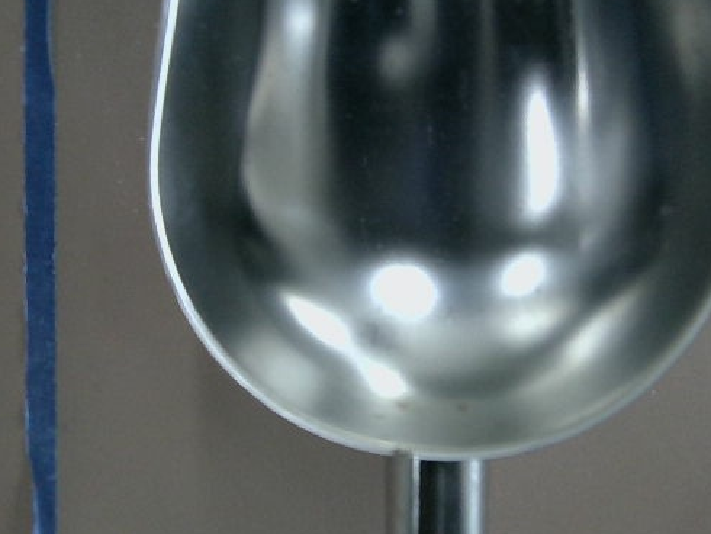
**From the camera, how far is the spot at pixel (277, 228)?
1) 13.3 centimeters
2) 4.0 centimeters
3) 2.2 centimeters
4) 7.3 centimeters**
1) 13.3 centimeters

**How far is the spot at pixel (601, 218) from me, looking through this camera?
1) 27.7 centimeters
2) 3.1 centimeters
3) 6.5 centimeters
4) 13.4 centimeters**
4) 13.4 centimeters

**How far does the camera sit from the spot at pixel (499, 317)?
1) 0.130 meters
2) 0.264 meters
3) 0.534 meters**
1) 0.130 meters

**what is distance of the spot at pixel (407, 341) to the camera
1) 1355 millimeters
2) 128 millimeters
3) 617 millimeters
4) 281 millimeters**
2) 128 millimeters

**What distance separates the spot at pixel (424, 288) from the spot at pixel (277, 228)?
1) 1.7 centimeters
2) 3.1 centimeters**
2) 3.1 centimeters

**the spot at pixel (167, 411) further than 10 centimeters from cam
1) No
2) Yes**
2) Yes

